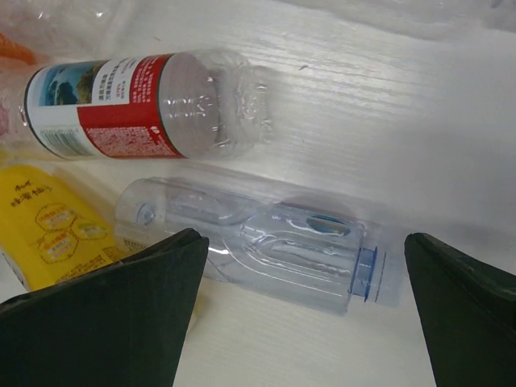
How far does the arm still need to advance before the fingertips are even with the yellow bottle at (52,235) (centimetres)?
4.3 centimetres
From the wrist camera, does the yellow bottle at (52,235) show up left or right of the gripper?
Left
